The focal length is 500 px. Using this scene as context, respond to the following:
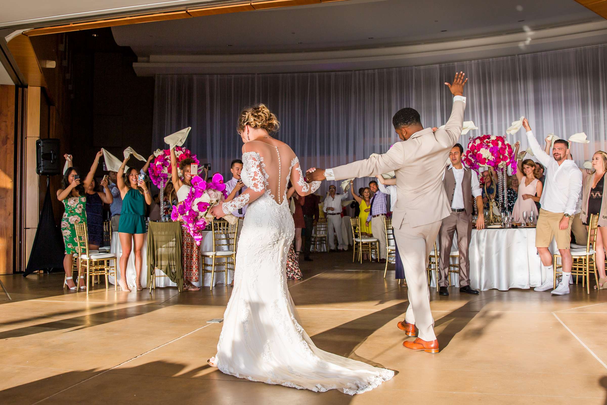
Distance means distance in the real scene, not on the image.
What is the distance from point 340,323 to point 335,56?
1120cm

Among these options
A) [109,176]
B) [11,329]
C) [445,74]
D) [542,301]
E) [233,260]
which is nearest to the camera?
[11,329]

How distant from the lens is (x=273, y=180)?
3357mm

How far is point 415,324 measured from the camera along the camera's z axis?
13.0 feet

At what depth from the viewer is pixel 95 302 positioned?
19.6ft

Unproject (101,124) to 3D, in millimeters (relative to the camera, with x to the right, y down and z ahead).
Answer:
(-6149, -2362, 15281)

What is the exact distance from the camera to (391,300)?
5.89 m

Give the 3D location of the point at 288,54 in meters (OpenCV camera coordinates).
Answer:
(-0.45, -4.33, 14.73)

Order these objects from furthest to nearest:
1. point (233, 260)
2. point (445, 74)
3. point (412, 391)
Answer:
point (445, 74)
point (233, 260)
point (412, 391)

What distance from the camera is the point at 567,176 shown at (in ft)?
19.5

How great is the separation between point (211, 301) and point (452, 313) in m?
2.72

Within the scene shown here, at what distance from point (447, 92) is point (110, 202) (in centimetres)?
1027

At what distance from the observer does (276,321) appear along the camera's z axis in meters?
3.23

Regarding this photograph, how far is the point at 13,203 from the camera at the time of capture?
9.34 meters

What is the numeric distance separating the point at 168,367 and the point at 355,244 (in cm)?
834

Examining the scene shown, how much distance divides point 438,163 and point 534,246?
3.56 meters

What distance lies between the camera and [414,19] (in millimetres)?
12430

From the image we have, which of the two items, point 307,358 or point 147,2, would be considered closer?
point 307,358

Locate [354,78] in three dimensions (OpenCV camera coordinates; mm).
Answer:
(1582, -3824, 15539)

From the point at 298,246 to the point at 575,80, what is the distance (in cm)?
878

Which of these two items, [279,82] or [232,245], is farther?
[279,82]

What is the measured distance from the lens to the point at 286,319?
128 inches

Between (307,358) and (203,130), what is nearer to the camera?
(307,358)
